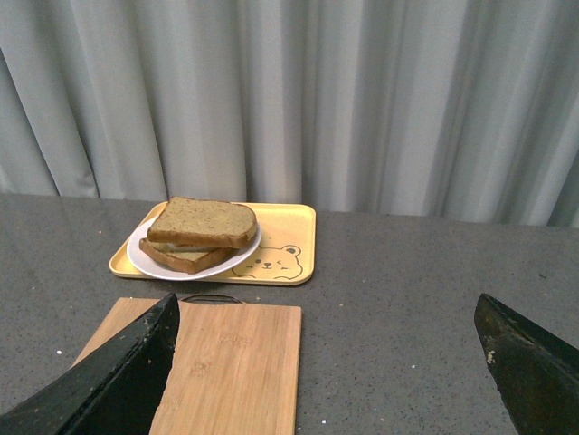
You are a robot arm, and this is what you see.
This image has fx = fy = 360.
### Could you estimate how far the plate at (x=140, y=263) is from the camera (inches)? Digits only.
20.7

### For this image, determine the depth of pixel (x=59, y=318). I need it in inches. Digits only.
18.3

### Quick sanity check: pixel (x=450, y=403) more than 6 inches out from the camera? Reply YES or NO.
YES.

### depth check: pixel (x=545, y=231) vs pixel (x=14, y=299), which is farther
pixel (x=545, y=231)

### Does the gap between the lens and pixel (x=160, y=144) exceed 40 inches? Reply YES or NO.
NO.

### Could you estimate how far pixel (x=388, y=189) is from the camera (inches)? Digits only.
28.2

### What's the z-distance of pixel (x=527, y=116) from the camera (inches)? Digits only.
23.7

